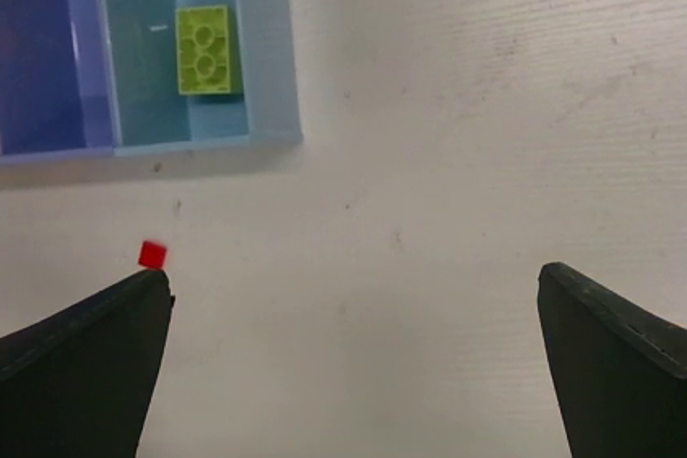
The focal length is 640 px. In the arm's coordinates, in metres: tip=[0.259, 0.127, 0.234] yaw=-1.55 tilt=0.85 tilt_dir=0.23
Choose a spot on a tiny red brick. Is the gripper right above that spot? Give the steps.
Tiny red brick: at (153, 254)
Spot straight below the gripper: (458, 213)
Gap right in the picture ≈ -0.191 m
Gap up in the picture ≈ -0.027 m
Picture right, in the arm's axes = (cos(yaw), sin(yaw)) = (cos(-1.55), sin(-1.55)) = (0.021, -1.000)
Picture up, in the arm's axes = (-sin(yaw), cos(yaw)) = (1.000, 0.021)
Move = gap right × picture right + gap up × picture up = -0.191 × (0.021, -1.000) + (-0.027) × (1.000, 0.021) = (-0.031, 0.190) m
New position = tip + move = (0.259, 0.127) + (-0.031, 0.190) = (0.228, 0.317) m
Distance to move = √((-0.031)² + 0.190²) = 0.193 m
Lined up (within 0.02 m)? 0.193 ≥ 0.02, so no
